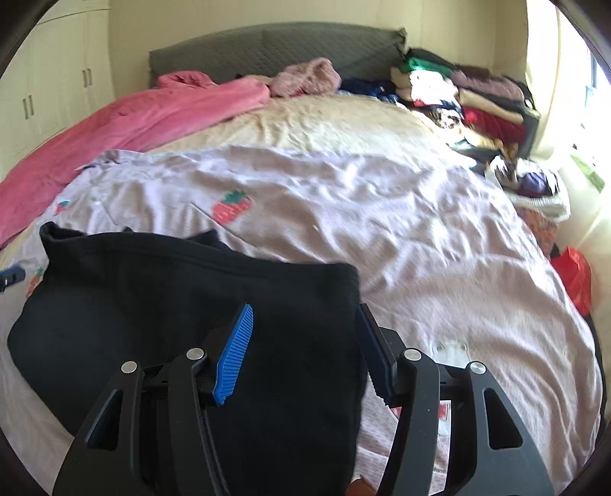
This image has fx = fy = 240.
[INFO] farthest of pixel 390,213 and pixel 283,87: pixel 283,87
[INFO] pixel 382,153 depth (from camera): 0.508 metres
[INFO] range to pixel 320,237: 0.246 metres
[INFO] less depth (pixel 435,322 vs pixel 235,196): pixel 435,322
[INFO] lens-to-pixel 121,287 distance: 0.167 metres
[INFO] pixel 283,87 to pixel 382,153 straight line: 0.978 metres
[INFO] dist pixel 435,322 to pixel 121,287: 0.290 metres
